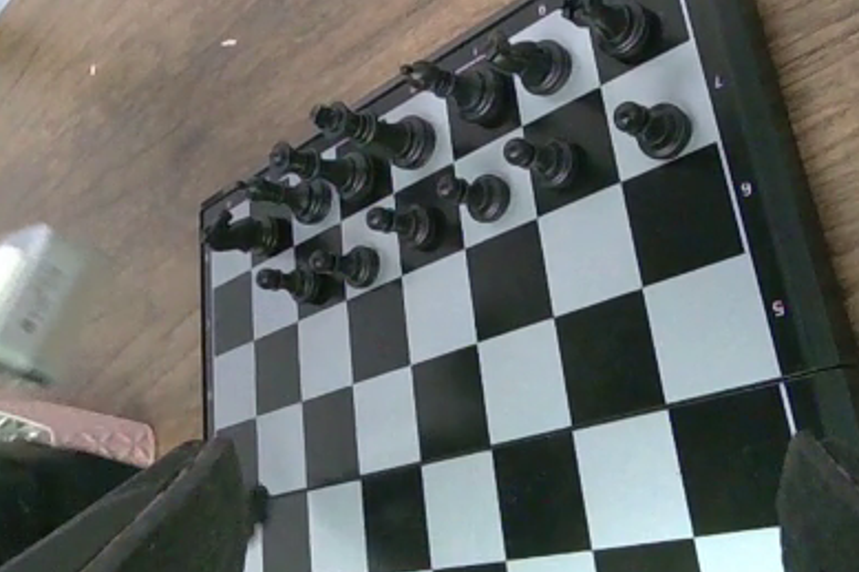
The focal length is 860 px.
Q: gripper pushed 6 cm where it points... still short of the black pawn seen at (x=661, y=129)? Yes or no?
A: yes
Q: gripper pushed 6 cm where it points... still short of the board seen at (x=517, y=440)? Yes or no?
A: yes
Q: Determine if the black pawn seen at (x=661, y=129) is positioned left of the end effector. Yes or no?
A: no
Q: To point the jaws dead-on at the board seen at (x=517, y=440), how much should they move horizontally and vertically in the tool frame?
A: 0.3 cm right, 10.7 cm down
